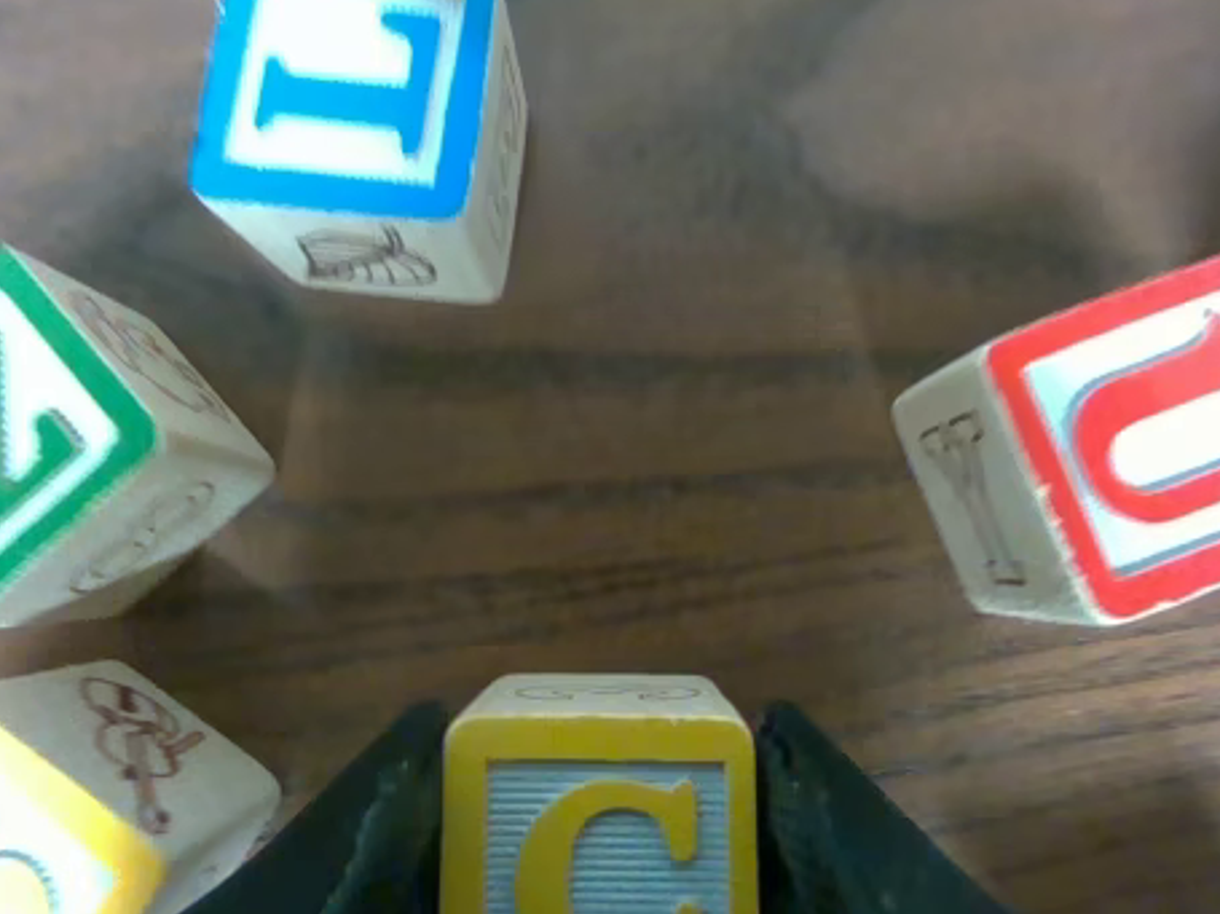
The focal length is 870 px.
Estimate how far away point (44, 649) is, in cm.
11.4
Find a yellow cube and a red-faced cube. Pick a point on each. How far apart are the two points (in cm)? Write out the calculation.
Yellow cube: at (599, 805), depth ≈ 7.8 cm
Red-faced cube: at (1135, 465), depth ≈ 8.4 cm
Difference across the image ≈ 6.0 cm
Depth difference = 8.4 - 7.8 = 0.6 cm
Straight-line distance = √(difference across the image² + depth difference²) = √(6.0² + 0.6²) = 6.0 cm
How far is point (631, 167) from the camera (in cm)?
12.1
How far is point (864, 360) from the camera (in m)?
0.12
